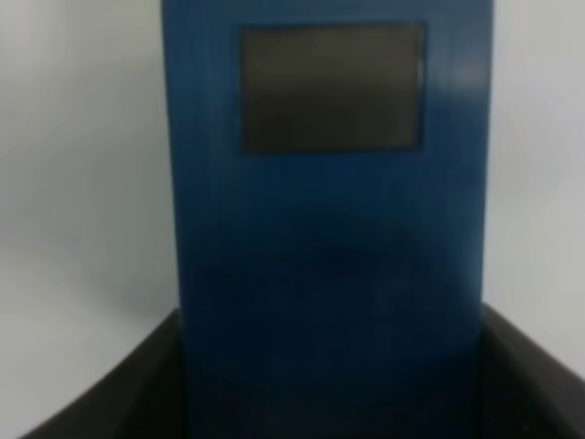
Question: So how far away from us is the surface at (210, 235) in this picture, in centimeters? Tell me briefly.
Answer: Measured from the camera, the surface at (210, 235) is 10 cm away.

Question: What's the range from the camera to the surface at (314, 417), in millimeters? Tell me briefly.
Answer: From the viewpoint of this photo, the surface at (314, 417) is 100 mm away.

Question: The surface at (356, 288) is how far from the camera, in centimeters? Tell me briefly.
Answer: The distance from the camera to the surface at (356, 288) is 10 cm.

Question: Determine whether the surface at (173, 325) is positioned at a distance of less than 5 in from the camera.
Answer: yes

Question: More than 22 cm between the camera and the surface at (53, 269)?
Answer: no

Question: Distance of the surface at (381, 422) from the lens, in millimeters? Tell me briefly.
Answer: From the lens, the surface at (381, 422) is about 100 mm away.

